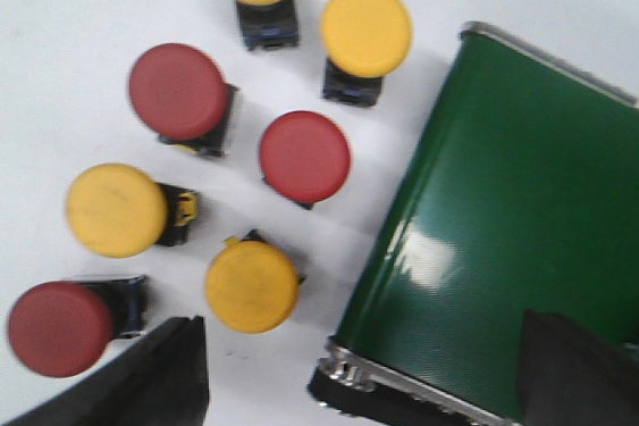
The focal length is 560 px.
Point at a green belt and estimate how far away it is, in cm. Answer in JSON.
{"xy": [534, 216], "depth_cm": 24.5}
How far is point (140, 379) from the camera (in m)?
0.086
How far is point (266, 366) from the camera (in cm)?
30.3
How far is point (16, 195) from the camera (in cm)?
28.8
